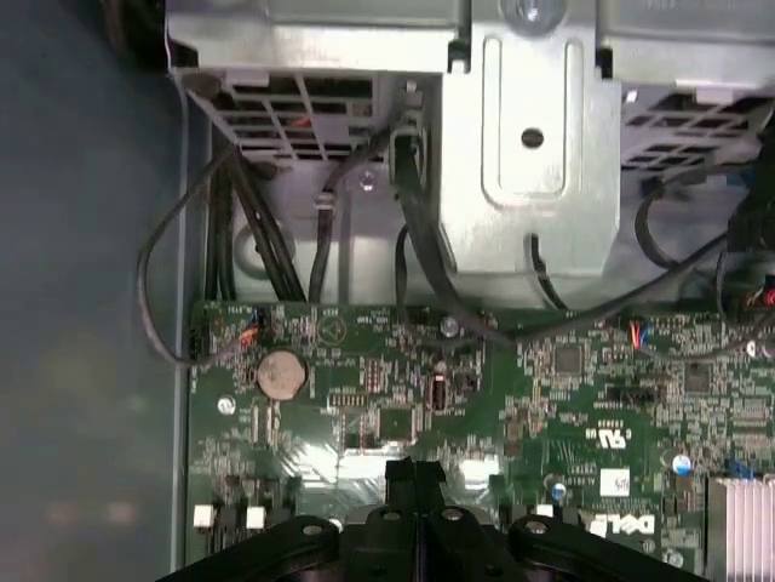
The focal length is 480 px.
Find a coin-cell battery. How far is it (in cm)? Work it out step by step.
Location: (280, 375)
Endpoints: (263, 357), (297, 391)
Size in pixels = sqrt((297 - 263)^2 + (391 - 357)^2) = 48 px
True size: about 2.0 cm
Depth = focal length * true size / size in pixels = 480 * 2.0 / 48 = 20.0 cm
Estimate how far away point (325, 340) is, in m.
0.209
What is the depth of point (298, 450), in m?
0.208
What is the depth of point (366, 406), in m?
0.209
